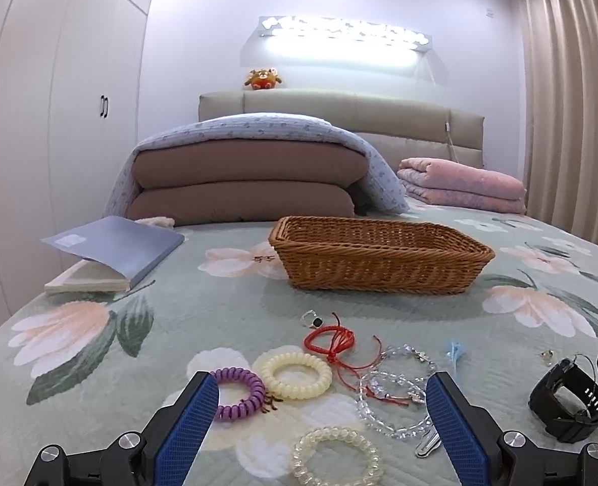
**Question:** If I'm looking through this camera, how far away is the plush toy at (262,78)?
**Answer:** Estimated at 1.822 meters.

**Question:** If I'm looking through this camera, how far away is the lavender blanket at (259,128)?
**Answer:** Estimated at 0.785 meters.

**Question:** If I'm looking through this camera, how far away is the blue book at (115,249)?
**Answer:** Estimated at 0.446 meters.

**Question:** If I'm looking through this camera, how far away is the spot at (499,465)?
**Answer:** Estimated at 0.050 meters.

